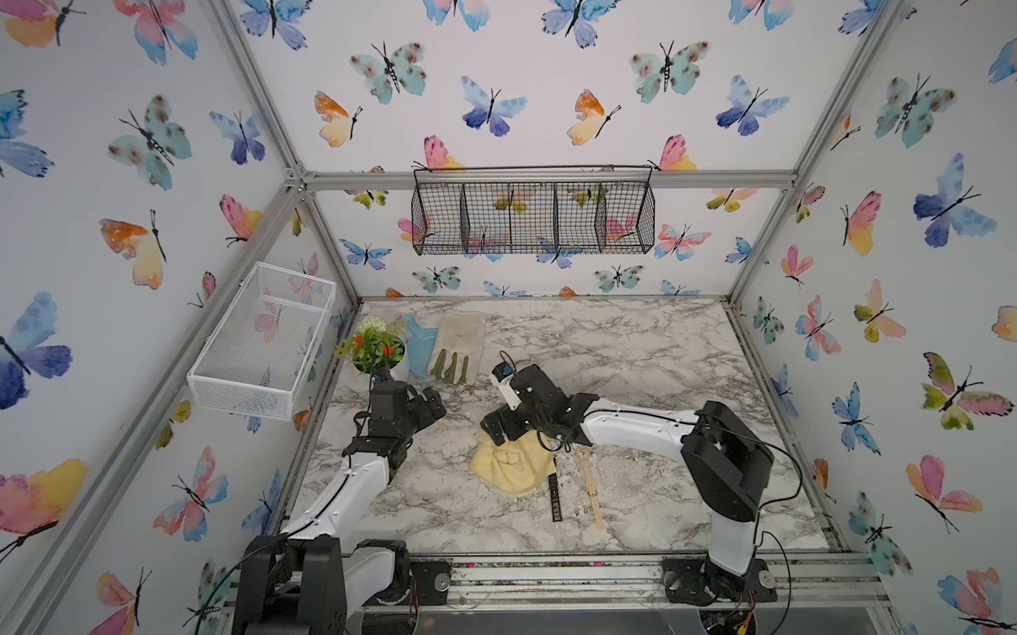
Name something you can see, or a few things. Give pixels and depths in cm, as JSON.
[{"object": "beige green garden glove", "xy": [460, 334], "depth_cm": 111.9}]
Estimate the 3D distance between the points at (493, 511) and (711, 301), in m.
0.89
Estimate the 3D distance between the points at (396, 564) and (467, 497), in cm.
22.5
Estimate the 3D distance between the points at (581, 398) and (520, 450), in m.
0.29
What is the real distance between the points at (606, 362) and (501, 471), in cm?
40.7
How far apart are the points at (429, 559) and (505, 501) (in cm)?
18.2
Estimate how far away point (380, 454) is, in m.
0.61
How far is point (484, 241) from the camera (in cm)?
111.5
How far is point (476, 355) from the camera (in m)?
1.09
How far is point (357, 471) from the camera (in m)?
0.56
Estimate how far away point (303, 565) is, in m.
0.45
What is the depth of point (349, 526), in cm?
49.4
